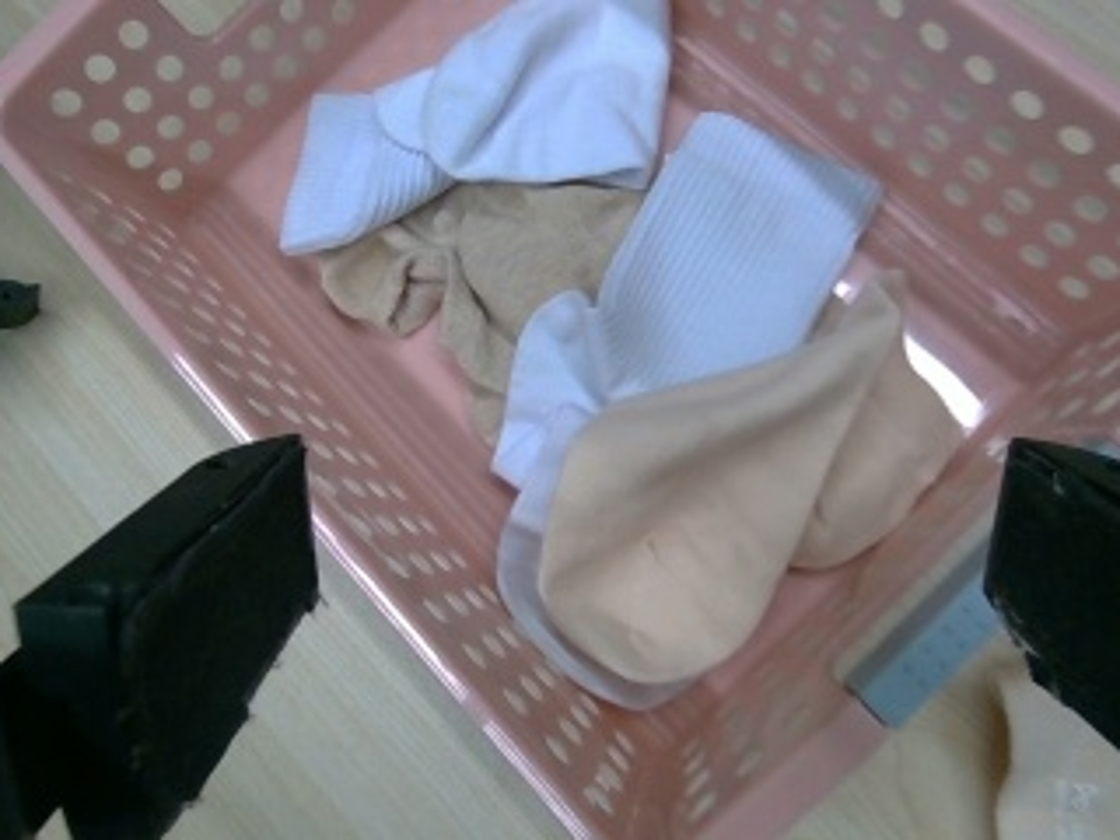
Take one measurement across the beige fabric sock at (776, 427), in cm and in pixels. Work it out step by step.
Physical size ≈ 13.0 cm
Opposite edges: (561, 631), (898, 314)
Apparent size = √((898 - 561)² + (631 - 314)²) = 463 px
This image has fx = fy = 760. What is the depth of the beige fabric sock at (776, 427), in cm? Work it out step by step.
Distance from the camera = focal length · physical size / apparent size = 760 · 13.0 / 463 = 21.3 cm
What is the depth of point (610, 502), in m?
0.22
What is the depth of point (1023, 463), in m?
0.09
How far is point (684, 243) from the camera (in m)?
0.25
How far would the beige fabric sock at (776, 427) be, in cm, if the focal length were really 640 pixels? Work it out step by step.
Distance from the camera = focal length · physical size / apparent size = 640 · 13.0 / 463 = 18.0 cm
